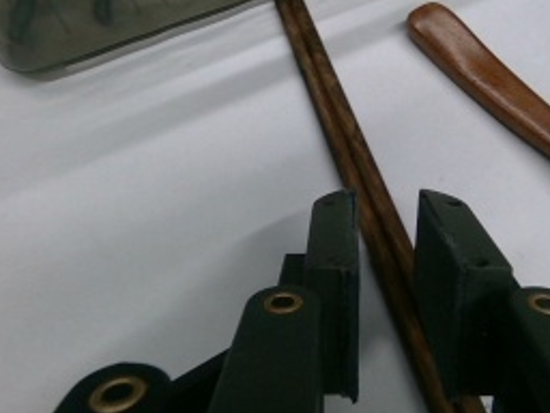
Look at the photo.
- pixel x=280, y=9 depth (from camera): 15.5 centimeters
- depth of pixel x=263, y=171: 13.1 centimeters
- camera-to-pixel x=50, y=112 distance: 14.2 centimeters
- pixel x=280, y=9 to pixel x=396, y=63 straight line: 4.3 centimeters
